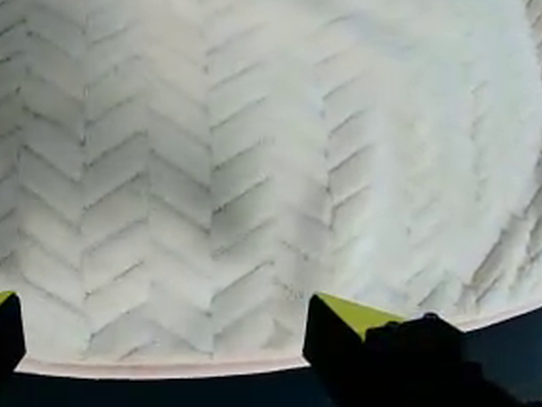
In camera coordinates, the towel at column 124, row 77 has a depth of 149 mm.
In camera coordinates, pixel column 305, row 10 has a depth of 178 mm.
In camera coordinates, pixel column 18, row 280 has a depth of 131 mm.
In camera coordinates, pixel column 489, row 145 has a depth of 214 mm.
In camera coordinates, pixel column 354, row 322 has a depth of 93 mm.
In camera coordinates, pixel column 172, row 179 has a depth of 153 mm.
